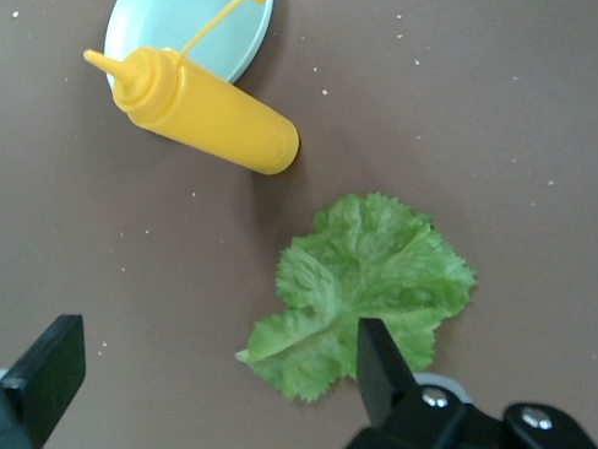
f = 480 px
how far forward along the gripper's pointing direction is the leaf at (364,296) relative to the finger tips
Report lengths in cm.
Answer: 13.4 centimeters.
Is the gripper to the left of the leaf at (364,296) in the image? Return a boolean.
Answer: True
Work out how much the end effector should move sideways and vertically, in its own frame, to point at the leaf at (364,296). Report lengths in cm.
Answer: Right 8.1 centimeters, down 4.5 centimeters.
